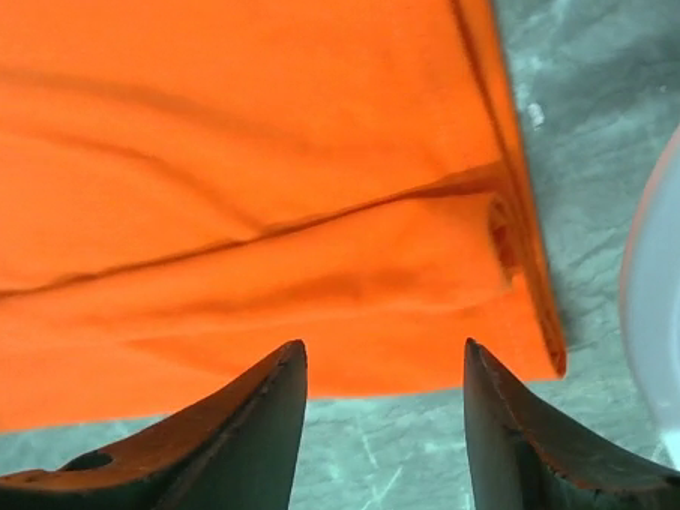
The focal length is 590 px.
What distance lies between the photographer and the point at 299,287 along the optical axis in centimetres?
23.8

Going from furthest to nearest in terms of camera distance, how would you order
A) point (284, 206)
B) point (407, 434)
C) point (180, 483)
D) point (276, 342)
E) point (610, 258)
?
point (407, 434), point (276, 342), point (284, 206), point (610, 258), point (180, 483)

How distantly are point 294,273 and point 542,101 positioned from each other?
0.378ft

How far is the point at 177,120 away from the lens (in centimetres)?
21.0

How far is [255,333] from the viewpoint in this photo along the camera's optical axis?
0.881 ft

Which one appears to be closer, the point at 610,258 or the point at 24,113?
the point at 610,258

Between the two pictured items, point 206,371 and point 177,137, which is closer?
point 177,137

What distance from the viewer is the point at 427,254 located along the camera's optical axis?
0.196 metres

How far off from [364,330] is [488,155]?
0.325 feet

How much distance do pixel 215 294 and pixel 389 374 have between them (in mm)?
83

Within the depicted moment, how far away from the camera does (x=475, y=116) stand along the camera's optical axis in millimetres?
178

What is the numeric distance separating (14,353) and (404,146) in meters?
0.258

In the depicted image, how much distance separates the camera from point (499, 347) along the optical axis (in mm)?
231

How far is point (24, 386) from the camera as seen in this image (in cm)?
35.4

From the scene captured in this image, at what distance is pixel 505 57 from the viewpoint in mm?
166

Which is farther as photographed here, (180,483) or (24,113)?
(24,113)

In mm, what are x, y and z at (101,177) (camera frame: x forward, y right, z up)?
(236, -90, 29)

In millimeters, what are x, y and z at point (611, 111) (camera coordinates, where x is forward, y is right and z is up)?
(166, 79, 42)

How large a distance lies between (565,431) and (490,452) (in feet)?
0.055

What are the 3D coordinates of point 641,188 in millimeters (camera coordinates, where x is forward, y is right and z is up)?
(178, 95, 21)

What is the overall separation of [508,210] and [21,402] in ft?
1.047

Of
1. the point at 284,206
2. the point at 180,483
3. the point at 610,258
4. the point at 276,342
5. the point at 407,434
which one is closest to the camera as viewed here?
the point at 180,483

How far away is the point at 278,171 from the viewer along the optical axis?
21.2cm
